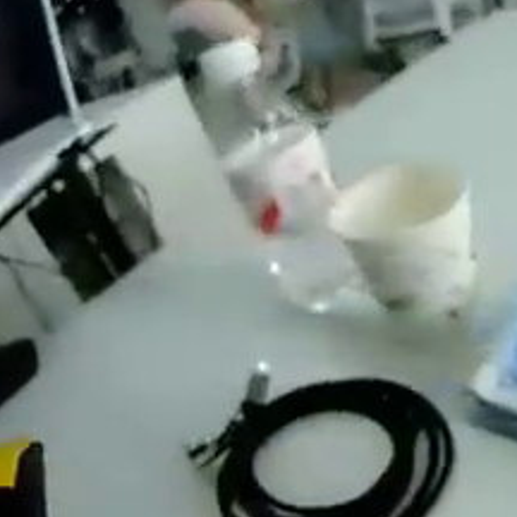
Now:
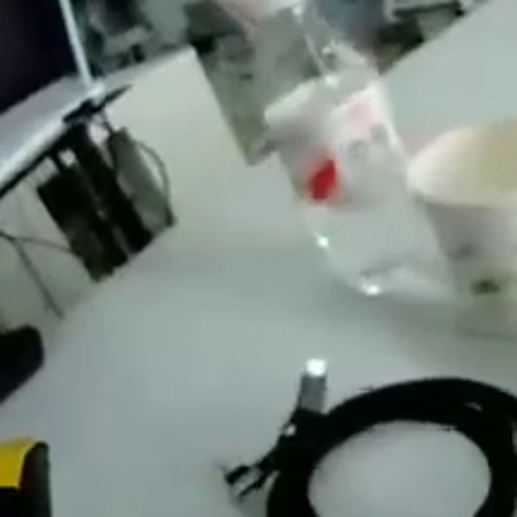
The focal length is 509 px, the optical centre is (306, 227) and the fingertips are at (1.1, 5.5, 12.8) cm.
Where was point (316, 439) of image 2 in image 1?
[260, 425]
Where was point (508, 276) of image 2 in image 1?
[411, 296]
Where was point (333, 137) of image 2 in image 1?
[275, 183]
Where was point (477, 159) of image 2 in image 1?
[383, 201]
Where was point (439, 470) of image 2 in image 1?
[354, 446]
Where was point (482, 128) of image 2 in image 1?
[395, 172]
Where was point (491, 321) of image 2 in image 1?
[404, 332]
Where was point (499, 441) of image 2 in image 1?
[400, 425]
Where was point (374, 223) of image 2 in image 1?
[317, 251]
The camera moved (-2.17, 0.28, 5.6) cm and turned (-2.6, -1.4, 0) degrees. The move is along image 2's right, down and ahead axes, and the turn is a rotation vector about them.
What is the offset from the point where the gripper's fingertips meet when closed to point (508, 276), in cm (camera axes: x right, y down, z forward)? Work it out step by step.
Match in image 1: (411, 296)
Lens distortion: too large to triangulate
Estimated depth ≈ 18.8 cm
Right of the camera ≈ 7.9 cm
Down from the camera ≈ 1.9 cm
Offset = (right, down, depth) - fingertips = (7.9, 1.9, 18.8) - (1.1, 5.5, 12.8) = (6.8, -3.6, 6.0) cm
If I closed now, would that point be between the fingertips? no
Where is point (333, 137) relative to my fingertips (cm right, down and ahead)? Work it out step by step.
Match in image 1: (275, 183)
Lens distortion: small
Without the rotation = (275, 183) rotated by (2.6, 1.4, 0) degrees = (287, 160)
Shift in x = 287 - 333 = -46 px
Pixels from centre = 287 - 306 = -19 px
Depth = (focal length × move right - pixels from centre × move ahead) / shift = (509 × (-2.17) - (-19) × 5.6) / (-46) = (-1104.53 - (-106.4)) / (-46) = -998.13 / (-46) = 21.7 cm
Right of the camera = (x - centre x) × depth / focal length = (333 - 306) × 21.7 / 509 = 1.2 cm
Down from the camera = (y - centre y) × depth / focal length = (137 - 227) × 21.7 / 509 = -3.8 cm
Offset = (right, down, depth) - fingertips = (1.2, -3.8, 21.7) - (1.1, 5.5, 12.8) = (0.1, -9.3, 8.9) cm
If I closed now, would that point be between the fingertips? no
